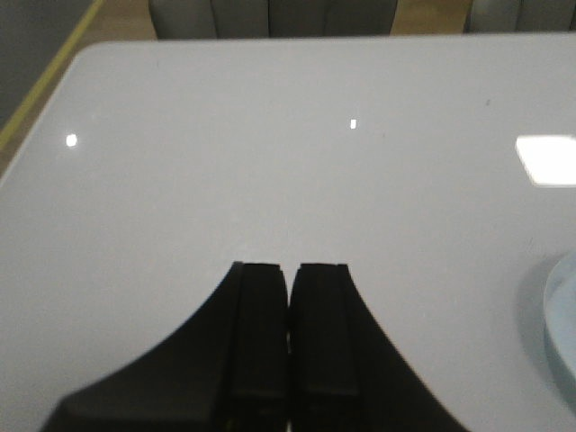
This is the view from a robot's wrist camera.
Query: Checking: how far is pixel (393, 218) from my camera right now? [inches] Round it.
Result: The depth is 19 in.
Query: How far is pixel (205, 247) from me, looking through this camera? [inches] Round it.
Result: Roughly 18 in.
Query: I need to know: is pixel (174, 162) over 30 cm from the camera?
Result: Yes.
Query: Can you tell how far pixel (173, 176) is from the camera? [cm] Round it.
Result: It's 54 cm away.
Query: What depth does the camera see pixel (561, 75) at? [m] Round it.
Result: Roughly 0.68 m.
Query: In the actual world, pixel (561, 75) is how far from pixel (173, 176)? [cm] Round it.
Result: Straight line: 60 cm.
